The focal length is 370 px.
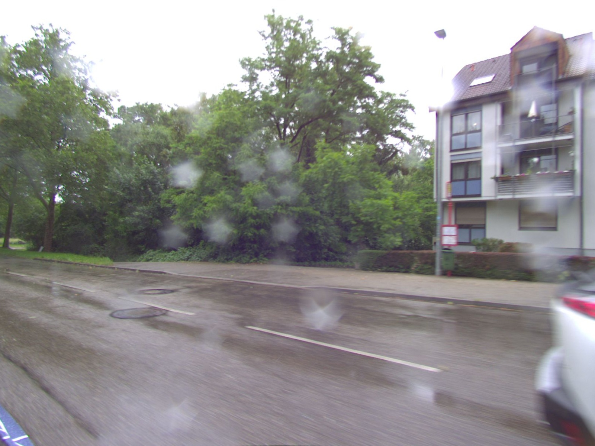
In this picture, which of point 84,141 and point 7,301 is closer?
point 7,301

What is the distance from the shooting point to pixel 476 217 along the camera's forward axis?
73.2 feet

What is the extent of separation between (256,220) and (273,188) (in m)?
1.85

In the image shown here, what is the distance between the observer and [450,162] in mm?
22390

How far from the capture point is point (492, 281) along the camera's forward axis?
478 inches

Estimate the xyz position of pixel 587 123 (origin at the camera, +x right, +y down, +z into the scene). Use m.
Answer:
(14.43, -4.85, 19.04)

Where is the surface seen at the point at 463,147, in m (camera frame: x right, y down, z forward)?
(9.65, -4.28, 21.99)

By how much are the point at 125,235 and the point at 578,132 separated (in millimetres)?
29025

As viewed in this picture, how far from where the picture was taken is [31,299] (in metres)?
8.47

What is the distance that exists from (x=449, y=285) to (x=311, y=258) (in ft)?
39.3

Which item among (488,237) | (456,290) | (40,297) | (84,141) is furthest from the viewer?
(84,141)

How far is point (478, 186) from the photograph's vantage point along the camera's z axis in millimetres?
21401

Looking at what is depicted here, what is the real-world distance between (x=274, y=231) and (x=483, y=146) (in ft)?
41.3

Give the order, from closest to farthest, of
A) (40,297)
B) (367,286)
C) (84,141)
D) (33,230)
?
(40,297) < (367,286) < (84,141) < (33,230)

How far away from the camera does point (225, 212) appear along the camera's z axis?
2079 centimetres

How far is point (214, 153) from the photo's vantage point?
19.6 metres

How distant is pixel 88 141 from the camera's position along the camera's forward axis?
1226 inches

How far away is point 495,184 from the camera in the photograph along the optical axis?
817 inches

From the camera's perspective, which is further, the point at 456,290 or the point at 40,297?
the point at 456,290

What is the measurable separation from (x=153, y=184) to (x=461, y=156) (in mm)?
20277

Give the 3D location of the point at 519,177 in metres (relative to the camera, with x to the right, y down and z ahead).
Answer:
(11.33, -2.29, 19.43)

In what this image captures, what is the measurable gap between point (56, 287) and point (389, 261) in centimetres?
1156

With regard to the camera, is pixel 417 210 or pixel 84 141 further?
pixel 84 141
